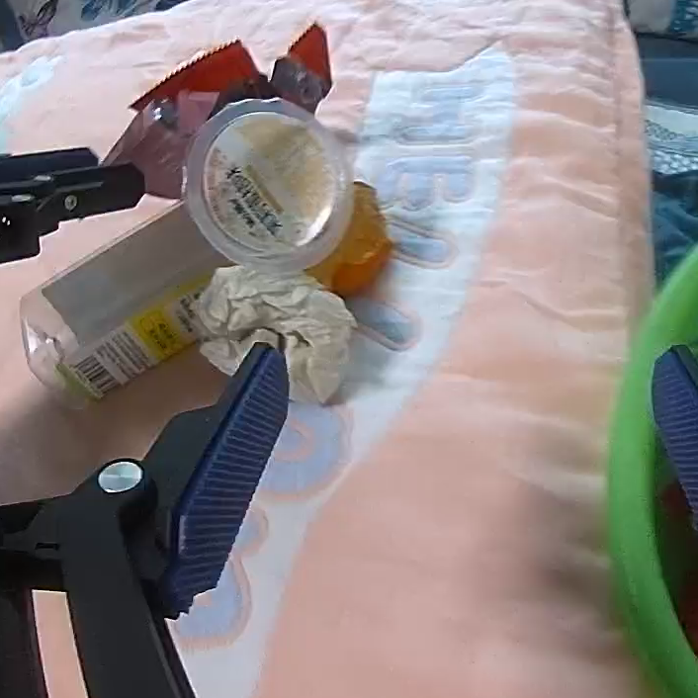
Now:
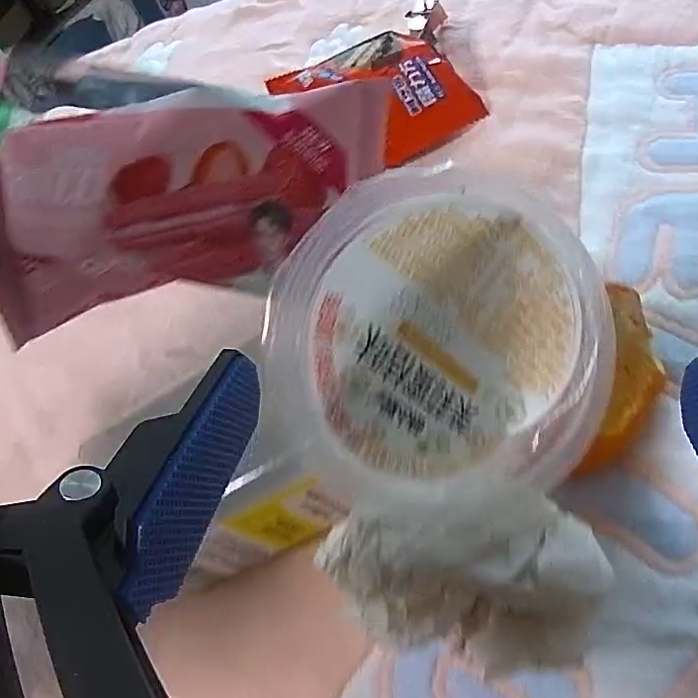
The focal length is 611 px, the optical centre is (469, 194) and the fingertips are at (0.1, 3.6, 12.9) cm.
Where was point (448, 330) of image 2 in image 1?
[269, 175]
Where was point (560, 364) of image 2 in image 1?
[323, 205]
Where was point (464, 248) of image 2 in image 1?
[279, 136]
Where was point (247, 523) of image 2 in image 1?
[141, 325]
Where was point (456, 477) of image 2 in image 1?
[268, 250]
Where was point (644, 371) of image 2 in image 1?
[379, 237]
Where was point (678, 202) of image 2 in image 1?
[415, 161]
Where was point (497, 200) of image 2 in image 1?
[297, 117]
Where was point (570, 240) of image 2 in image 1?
[335, 143]
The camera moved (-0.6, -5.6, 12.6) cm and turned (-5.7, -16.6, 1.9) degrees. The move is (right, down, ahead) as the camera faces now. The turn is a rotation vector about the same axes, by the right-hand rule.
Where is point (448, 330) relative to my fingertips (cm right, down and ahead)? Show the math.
Match in image 1: (269, 175)
Lens distortion: small
With the camera's turn undone = (269, 175) rotated by (5.7, 16.6, -1.9) degrees = (451, 119)
Disparity in y = 119 - 330 = -211 px
Pixels from centre = 119 - 194 = -75 px
Depth = (focal length * move down - pixels from centre * move ahead) / disparity = (611 * (-5.6) - (-75) * 12.6) / (-211) = (-3421.6 - (-945)) / (-211) = -2476.6 / (-211) = 11.7 cm
Right of the camera = (x - centre x) * depth / focal length = (448 - 469) * 11.7 / 611 = -0.4 cm
Down from the camera = (y - centre y) * depth / focal length = (330 - 194) * 11.7 / 611 = 2.6 cm
From the fingertips = (right, down, depth) - fingertips = (-0.4, 2.6, 11.7) - (0.1, 3.6, 12.9) = (-0.5, -1.0, -1.2) cm
If I closed now, would that point be between the fingertips? maybe
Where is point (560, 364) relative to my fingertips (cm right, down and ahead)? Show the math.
Match in image 1: (323, 205)
Lens distortion: small
With the camera's turn undone = (323, 205) rotated by (5.7, 16.6, -1.9) degrees = (502, 146)
Disparity in y = 146 - 364 = -218 px
Pixels from centre = 146 - 194 = -48 px
Depth = (focal length * move down - pixels from centre * move ahead) / disparity = (611 * (-5.6) - (-48) * 12.6) / (-218) = (-3421.6 - (-604.8)) / (-218) = -2816.8 / (-218) = 12.9 cm
Right of the camera = (x - centre x) * depth / focal length = (560 - 469) * 12.9 / 611 = 1.9 cm
Down from the camera = (y - centre y) * depth / focal length = (364 - 194) * 12.9 / 611 = 3.6 cm
From the fingertips = (right, down, depth) - fingertips = (1.9, 3.6, 12.9) - (0.1, 3.6, 12.9) = (1.8, 0.0, 0.0) cm
If I closed now, would that point be between the fingertips? yes
